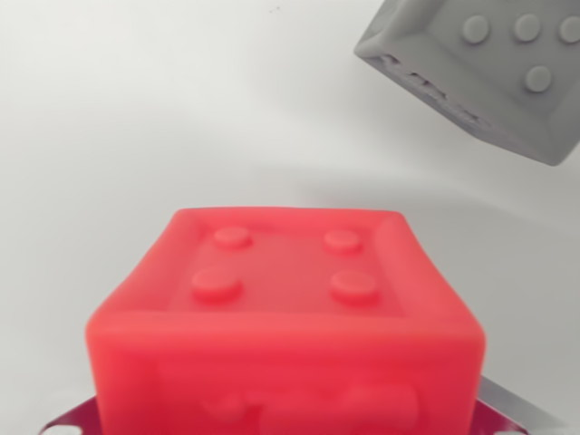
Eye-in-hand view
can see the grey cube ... true
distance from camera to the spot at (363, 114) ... 16.4 cm
